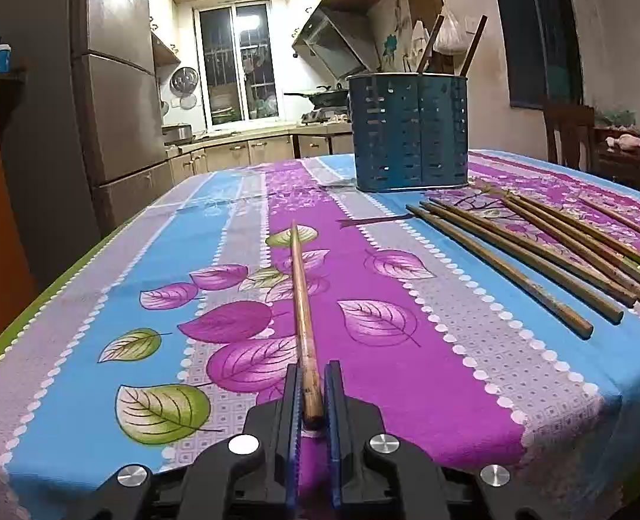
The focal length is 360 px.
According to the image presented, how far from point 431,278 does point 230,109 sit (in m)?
3.723

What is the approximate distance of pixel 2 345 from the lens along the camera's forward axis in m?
0.169

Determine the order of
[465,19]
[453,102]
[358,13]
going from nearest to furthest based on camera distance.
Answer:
[453,102] < [465,19] < [358,13]

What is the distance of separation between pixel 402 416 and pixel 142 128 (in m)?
1.207

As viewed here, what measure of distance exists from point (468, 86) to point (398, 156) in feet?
4.873

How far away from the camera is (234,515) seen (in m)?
0.058

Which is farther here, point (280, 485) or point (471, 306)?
point (471, 306)

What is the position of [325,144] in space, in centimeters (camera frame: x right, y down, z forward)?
(3.2, -61.8, 187.0)

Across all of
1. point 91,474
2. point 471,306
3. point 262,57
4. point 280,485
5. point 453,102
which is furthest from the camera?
point 262,57

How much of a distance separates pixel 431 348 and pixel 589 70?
270.4 cm

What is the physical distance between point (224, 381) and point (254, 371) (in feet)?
0.044

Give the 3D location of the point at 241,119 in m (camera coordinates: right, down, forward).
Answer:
(-0.797, -1.462, 3.504)

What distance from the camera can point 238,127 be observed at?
11.087 feet

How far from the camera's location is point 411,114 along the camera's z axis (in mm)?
394

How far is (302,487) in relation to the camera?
0.296 feet

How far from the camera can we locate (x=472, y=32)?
4.747ft

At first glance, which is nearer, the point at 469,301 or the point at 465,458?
the point at 465,458

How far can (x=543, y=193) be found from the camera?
400 mm

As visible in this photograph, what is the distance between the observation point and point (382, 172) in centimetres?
42.0

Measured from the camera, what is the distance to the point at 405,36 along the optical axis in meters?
1.821

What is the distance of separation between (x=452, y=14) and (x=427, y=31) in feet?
0.551

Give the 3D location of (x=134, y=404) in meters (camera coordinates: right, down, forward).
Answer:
(-0.076, 0.059, 0.127)

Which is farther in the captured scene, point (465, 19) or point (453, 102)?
point (465, 19)
